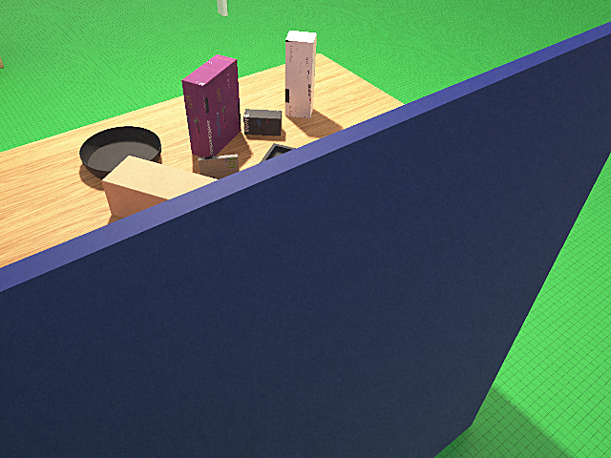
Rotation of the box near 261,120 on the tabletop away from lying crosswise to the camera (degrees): 2
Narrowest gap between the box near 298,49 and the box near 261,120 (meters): 0.05
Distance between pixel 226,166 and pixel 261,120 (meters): 0.16
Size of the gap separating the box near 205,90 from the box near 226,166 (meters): 0.05
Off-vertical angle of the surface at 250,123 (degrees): 0
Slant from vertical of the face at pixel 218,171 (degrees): 0
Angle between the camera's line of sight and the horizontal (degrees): 43
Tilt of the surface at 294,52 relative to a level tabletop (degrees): 90
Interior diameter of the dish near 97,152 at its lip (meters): 0.15
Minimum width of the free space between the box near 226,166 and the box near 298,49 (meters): 0.22
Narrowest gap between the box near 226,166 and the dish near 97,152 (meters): 0.09
